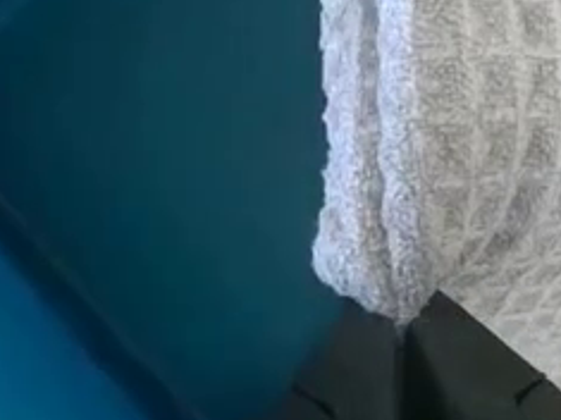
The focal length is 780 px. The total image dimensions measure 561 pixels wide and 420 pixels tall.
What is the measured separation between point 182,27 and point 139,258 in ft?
0.27

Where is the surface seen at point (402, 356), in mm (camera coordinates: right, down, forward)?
(14, 17, 88)

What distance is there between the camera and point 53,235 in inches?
10.94

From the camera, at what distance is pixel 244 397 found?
0.27 metres

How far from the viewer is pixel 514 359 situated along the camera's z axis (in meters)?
0.08

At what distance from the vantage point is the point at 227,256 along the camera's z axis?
0.858ft

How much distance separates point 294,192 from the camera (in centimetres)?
24.9

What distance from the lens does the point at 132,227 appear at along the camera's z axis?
26.9cm

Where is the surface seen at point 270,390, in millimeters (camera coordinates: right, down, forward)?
(-3, 62, 270)

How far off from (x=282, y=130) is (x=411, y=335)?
0.16 meters

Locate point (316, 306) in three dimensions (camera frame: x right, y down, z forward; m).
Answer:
(0.012, 0.032, 0.257)

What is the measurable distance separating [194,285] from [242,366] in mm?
33

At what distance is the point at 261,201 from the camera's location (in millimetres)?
253

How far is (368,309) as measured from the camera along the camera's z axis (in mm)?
97

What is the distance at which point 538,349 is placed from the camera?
14.5 centimetres

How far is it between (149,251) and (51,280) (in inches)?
1.49
